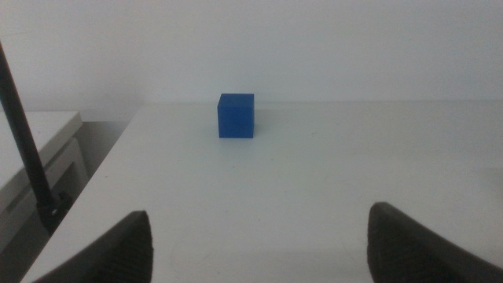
How wide does the hand have to open to take the blue cube? Use inches.
2 inches
Quick check: how far is the low white shelf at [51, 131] from the blue cube at [235, 115]? Use inches.
11 inches
What is the distance between the camera and the low white shelf? Use inches.
22 inches
